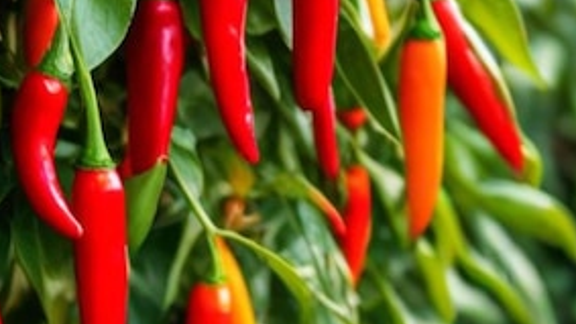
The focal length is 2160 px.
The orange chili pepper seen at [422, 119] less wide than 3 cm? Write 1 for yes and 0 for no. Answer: 1
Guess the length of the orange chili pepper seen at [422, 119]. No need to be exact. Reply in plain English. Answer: The longest side of the orange chili pepper seen at [422, 119] is approximately 8 cm.
